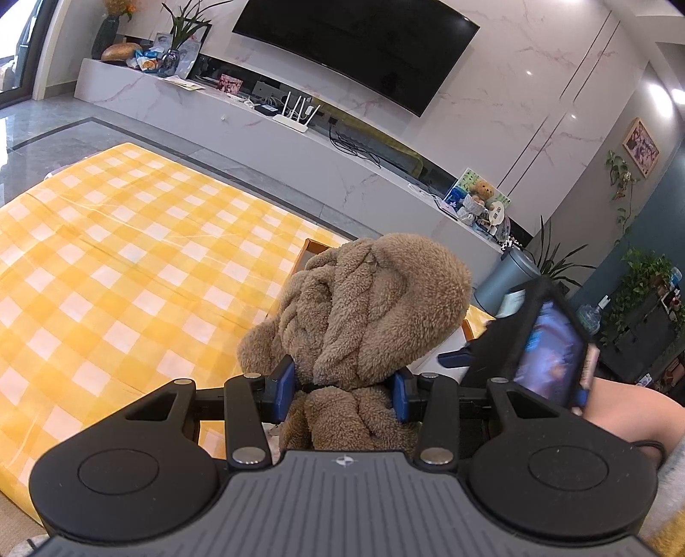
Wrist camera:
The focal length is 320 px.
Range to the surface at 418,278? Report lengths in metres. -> 0.121 metres.
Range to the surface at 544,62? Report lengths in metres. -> 1.302 metres.
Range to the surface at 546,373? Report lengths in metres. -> 0.136 metres.
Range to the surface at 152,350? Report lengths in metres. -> 0.264 metres.
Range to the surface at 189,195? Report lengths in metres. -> 0.477 metres.
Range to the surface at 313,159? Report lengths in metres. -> 1.609 metres.
